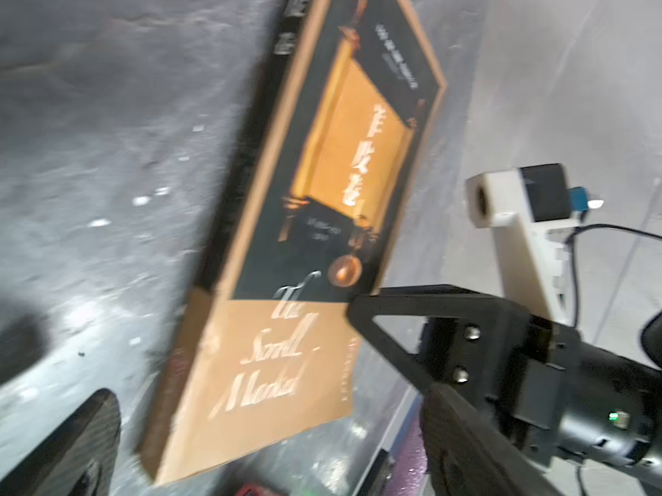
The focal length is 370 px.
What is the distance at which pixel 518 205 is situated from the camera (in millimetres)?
226

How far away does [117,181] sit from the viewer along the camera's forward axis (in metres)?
0.091

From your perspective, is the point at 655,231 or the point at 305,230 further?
the point at 655,231

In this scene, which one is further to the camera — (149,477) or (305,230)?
(305,230)

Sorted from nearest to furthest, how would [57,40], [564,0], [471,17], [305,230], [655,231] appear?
1. [57,40]
2. [305,230]
3. [471,17]
4. [564,0]
5. [655,231]

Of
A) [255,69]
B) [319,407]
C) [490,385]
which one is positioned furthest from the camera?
[319,407]

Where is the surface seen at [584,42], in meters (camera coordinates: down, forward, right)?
(-0.200, 0.408, 0.256)

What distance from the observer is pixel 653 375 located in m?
0.230

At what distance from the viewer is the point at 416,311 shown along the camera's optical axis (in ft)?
0.712

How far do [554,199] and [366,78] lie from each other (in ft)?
0.423

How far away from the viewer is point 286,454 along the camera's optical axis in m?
0.238

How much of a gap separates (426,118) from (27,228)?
22.9cm

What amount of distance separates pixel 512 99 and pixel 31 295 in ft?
1.648

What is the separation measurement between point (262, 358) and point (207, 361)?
0.033 metres

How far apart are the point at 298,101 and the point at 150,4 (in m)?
0.057

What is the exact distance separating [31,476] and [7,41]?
3.04 inches

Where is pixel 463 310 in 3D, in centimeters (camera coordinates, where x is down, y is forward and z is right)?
(2.8, 21.0, 6.5)

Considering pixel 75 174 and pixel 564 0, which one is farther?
pixel 564 0

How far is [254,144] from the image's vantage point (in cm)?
12.6

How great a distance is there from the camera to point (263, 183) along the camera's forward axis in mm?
126

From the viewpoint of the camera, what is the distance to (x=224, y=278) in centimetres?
12.4

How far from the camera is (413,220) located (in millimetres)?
346

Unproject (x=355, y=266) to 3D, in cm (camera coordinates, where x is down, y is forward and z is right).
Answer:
(0.8, 21.3, 1.2)
